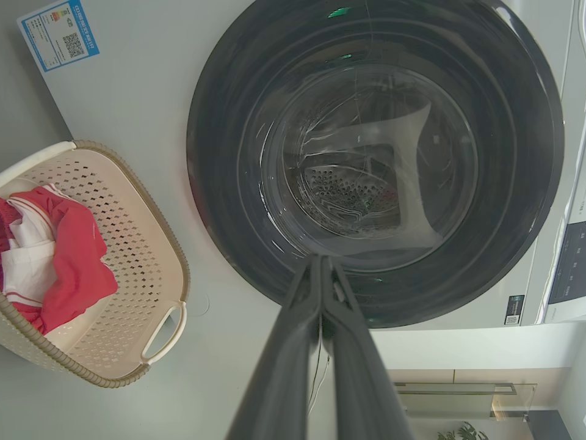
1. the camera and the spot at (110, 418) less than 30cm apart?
No
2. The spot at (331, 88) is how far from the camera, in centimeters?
39.1cm
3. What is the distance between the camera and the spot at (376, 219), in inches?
17.8in
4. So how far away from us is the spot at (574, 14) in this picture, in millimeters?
257mm
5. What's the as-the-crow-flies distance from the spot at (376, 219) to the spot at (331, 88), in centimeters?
19.7cm
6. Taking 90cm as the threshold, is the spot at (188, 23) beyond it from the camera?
No
